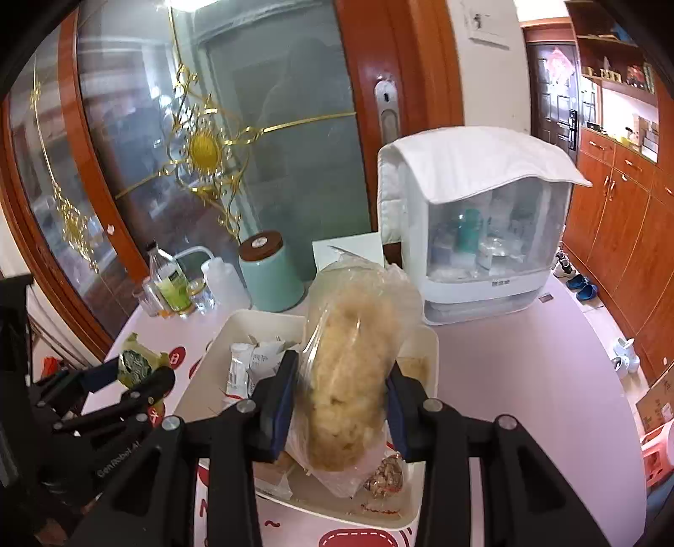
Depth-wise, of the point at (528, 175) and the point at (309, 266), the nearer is the point at (528, 175).
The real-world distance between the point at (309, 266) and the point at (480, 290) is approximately 376 mm.
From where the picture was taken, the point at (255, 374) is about 333 mm away.
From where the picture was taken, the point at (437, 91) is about 304 mm away.
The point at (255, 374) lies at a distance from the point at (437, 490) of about 329 mm.
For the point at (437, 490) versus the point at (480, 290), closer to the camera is the point at (437, 490).
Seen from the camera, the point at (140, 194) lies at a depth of 434 mm.
